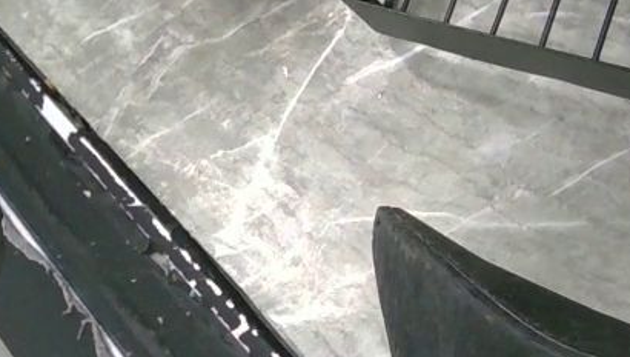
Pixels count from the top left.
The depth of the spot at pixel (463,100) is 11.2 inches.
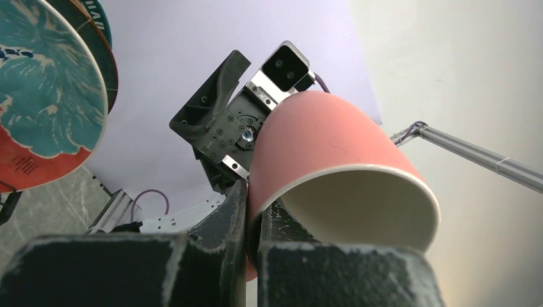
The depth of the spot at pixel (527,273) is 67.5 inches.
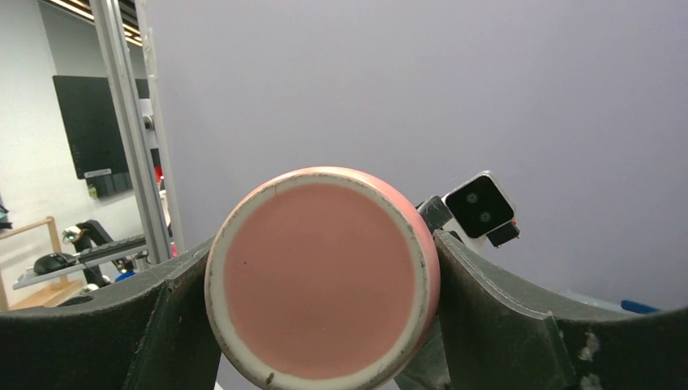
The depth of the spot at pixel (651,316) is 1.5 inches.
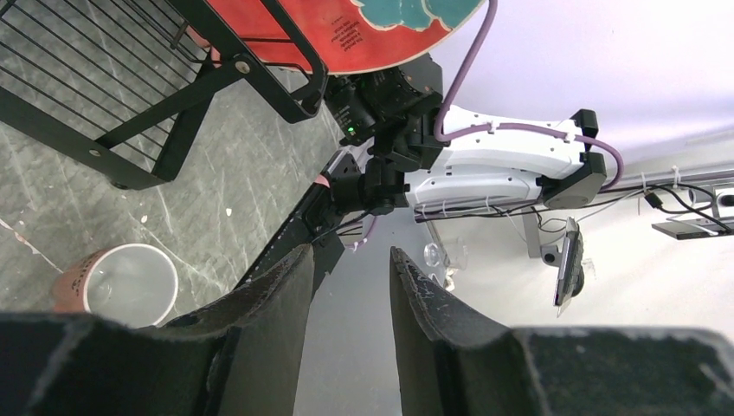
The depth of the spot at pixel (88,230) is 13.2 inches.
